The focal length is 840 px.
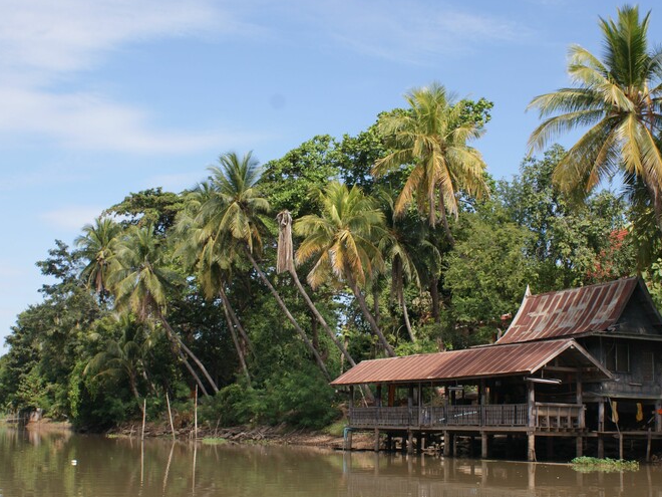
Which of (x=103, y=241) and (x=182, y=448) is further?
(x=103, y=241)

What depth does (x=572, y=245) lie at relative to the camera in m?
33.5

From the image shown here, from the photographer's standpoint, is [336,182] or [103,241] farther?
[103,241]

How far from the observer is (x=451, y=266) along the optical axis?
35803 millimetres

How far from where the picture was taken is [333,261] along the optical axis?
1301 inches

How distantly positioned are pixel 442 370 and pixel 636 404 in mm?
6332

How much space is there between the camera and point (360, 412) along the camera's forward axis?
31780mm

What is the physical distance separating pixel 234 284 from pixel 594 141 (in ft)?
83.2

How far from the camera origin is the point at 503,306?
1366 inches

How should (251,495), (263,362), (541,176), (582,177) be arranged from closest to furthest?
1. (251,495)
2. (582,177)
3. (541,176)
4. (263,362)

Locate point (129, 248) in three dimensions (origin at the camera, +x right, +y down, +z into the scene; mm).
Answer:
(-10460, 2, 43849)

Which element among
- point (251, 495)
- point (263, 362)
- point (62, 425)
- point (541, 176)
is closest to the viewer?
point (251, 495)

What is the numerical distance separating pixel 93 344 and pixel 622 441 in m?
35.5

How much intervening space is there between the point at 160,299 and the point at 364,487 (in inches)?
1021

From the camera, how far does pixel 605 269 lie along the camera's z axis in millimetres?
33651

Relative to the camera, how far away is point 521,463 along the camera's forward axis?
2458 centimetres

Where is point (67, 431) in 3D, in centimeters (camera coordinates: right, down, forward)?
(-1881, 1305, 6020)

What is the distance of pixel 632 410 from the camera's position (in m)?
27.1

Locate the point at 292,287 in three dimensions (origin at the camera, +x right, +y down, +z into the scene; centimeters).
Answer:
(-196, 199, 4269)

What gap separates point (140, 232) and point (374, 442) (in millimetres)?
18348

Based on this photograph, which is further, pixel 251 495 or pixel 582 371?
pixel 582 371

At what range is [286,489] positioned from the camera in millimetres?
17827

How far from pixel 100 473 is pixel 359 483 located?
24.5ft
